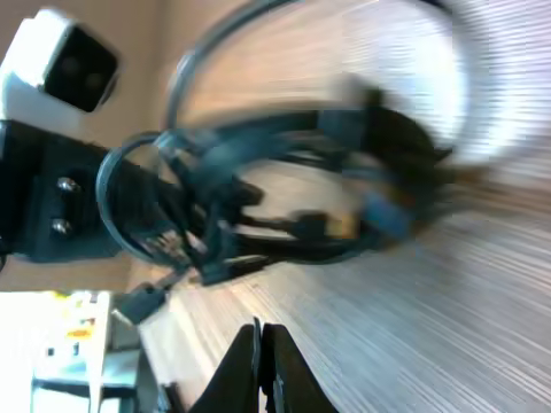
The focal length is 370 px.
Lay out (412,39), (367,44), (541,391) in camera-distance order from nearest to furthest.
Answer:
(541,391) → (412,39) → (367,44)

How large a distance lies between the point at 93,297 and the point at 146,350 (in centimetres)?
159.7

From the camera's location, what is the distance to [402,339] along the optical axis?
0.648ft

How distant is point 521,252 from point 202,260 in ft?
0.446

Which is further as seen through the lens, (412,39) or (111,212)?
(412,39)

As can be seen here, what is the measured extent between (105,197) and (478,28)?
0.193 meters

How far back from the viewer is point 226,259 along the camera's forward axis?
17.5 centimetres

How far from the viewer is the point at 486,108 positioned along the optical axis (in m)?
0.169

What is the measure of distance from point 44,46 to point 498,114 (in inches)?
8.67

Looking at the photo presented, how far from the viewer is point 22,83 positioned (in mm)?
189

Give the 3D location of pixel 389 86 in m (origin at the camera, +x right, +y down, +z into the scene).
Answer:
(0.067, -0.070, 0.219)

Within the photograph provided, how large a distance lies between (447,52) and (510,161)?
67 millimetres

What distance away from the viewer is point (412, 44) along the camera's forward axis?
0.207 meters

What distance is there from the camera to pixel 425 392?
0.183 metres

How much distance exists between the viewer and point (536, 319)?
14.5 centimetres

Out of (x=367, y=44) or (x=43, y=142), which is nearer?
(x=43, y=142)

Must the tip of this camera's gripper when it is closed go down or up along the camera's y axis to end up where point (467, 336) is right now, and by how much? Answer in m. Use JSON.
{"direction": "down", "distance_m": 0.024}

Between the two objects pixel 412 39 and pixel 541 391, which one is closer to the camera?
pixel 541 391

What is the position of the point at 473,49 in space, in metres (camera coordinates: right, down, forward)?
(0.093, -0.074, 0.176)

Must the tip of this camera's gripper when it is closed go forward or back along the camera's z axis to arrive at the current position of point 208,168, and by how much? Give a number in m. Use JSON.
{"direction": "forward", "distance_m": 0.073}

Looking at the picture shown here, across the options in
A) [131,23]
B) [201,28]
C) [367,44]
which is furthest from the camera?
[131,23]

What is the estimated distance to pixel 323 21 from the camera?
28.1 centimetres

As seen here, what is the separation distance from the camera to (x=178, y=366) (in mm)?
512

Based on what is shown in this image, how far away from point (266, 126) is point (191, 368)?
1.330 ft

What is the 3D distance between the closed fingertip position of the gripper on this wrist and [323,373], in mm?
177

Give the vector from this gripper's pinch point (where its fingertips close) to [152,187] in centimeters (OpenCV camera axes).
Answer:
(-5.7, -4.4, 8.3)

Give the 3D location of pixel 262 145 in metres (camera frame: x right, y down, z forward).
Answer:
(-0.006, -0.026, 0.157)
